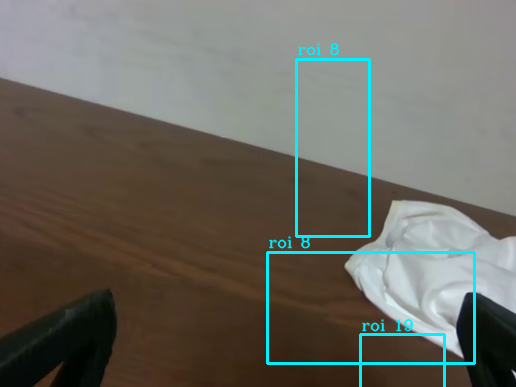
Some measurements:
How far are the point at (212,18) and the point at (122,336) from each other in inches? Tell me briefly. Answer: Close to 18.5 inches.
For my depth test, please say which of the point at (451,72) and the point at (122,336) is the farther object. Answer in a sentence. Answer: I'd go with the point at (451,72).
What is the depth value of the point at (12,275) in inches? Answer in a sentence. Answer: It's about 11.8 inches away.
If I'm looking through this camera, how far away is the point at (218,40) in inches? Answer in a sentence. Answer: The point at (218,40) sits about 22.0 inches away.
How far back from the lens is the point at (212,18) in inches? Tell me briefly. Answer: Approximately 21.5 inches.
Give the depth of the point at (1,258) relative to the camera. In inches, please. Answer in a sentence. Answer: The camera is 12.3 inches from the point at (1,258).
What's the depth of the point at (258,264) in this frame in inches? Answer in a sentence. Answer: That's 14.4 inches.
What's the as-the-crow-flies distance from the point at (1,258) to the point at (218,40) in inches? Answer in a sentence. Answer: My estimate is 16.5 inches.
